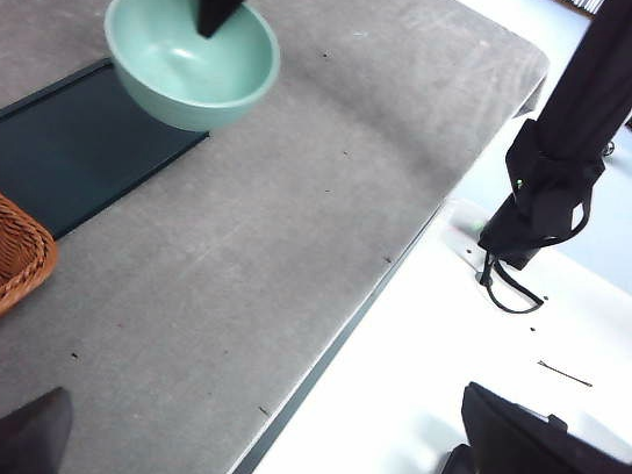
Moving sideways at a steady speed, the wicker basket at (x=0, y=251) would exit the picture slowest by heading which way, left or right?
right
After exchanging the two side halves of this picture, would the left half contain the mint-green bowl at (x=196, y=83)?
no
